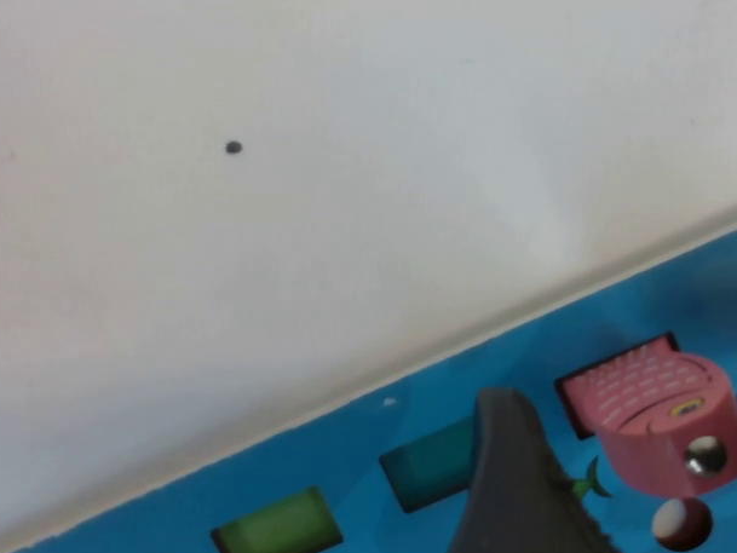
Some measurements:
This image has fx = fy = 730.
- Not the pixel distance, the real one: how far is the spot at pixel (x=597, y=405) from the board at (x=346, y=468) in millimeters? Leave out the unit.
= 51
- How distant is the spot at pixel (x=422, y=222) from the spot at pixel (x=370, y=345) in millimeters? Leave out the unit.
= 27
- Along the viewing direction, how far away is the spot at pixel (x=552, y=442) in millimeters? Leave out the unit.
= 147
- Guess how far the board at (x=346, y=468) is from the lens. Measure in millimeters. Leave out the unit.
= 147
